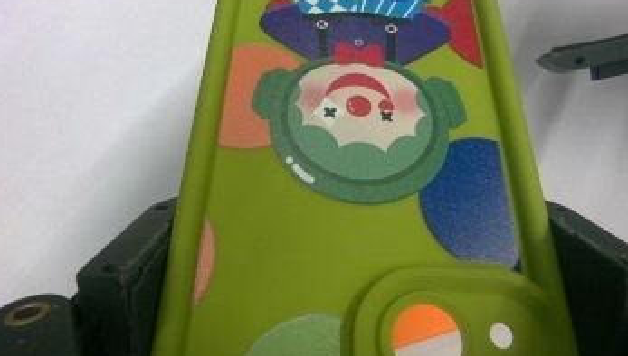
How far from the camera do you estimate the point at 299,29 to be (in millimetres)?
92

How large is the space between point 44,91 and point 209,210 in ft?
0.603

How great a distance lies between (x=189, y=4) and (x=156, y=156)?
0.332 ft

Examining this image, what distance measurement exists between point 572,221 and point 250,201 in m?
0.061

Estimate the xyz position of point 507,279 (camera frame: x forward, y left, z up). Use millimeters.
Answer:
(67, -34, -18)

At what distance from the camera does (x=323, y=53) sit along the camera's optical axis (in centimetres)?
9.0

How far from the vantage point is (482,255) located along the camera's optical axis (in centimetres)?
7.1

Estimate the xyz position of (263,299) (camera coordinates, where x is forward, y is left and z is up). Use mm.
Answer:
(67, 9, -21)

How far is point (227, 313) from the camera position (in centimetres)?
6.6

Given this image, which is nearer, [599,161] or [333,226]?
[333,226]

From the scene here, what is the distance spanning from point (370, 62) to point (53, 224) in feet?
0.533

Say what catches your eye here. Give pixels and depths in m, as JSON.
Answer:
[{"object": "green case", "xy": [361, 219], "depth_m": 0.073}]

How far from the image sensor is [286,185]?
0.076m

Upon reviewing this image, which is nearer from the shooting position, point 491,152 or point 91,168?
point 491,152

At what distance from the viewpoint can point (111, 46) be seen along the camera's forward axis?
219 millimetres

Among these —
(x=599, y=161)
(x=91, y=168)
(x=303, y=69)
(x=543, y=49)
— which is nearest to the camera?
(x=303, y=69)

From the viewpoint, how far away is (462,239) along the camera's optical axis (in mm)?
72

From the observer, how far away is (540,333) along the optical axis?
2.55 inches
